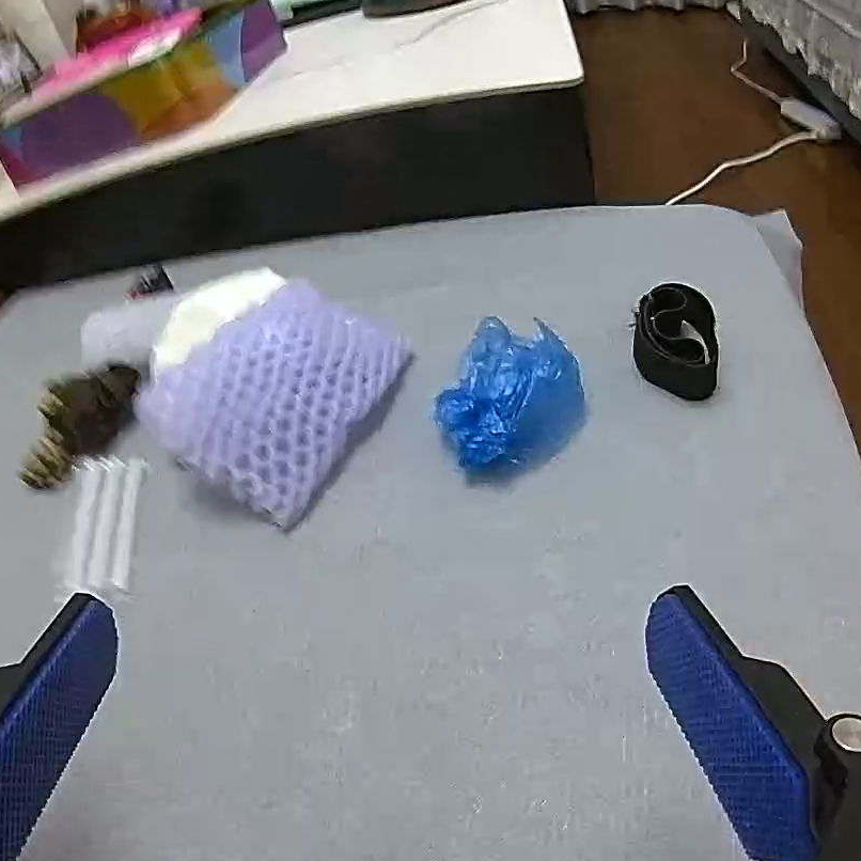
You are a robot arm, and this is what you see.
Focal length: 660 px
how wide would u say the blue bag at pixel (511, 395) is
Options: 8 centimeters | 12 centimeters | 5 centimeters
8 centimeters
which one closer to camera, the grey table at pixel (434, 682) or the purple foam sheet at pixel (274, 404)?
Options: the purple foam sheet | the grey table
the grey table
